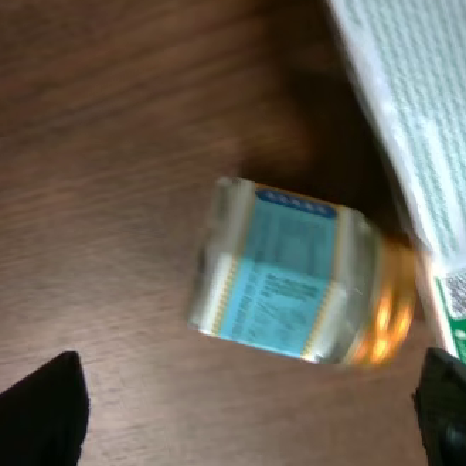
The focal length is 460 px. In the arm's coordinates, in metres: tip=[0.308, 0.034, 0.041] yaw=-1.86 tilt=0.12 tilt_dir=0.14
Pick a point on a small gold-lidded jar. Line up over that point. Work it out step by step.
Small gold-lidded jar: pixel (306, 281)
Going straight down, the gripper lands at: (256, 334)
Gap right in the image ≈ 0.011 m
Gap up in the image ≈ 0.015 m
Image right, in the arm's axes = (cos(yaw), sin(yaw)) = (cos(-1.86), sin(-1.86)) = (-0.285, -0.958)
Image up, in the arm's axes = (-sin(yaw), cos(yaw)) = (0.958, -0.285)
Move = gap right · image right + gap up · image up = 0.011 · (-0.285, -0.958) + 0.015 · (0.958, -0.285) = (0.011, -0.015) m
New position = tip + move = (0.308, 0.034) + (0.011, -0.015) = (0.319, 0.019) m
Length of the move = √(0.011² + (-0.015)²) = 0.019 m
Lined up already (within 0.02 m)? 0.019 < 0.02, so yes
